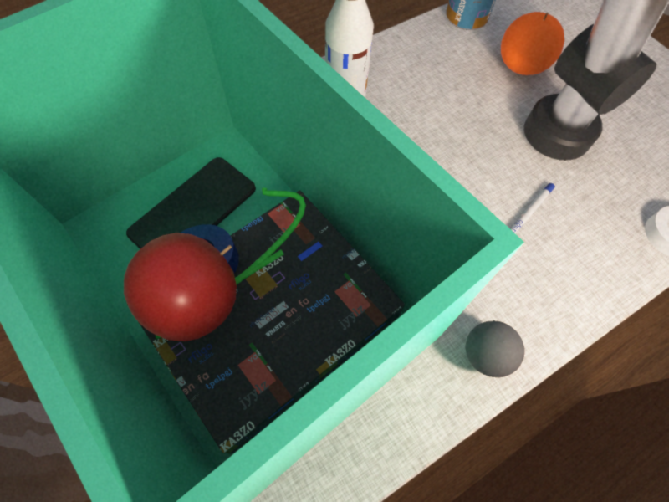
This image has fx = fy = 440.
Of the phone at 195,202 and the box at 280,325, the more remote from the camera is the phone.
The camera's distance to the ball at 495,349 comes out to 406 millimeters.
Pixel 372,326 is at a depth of 401 millimeters.
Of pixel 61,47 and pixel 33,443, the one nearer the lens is pixel 61,47.
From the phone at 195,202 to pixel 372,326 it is 259 millimeters.
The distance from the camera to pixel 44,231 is 406 millimeters.
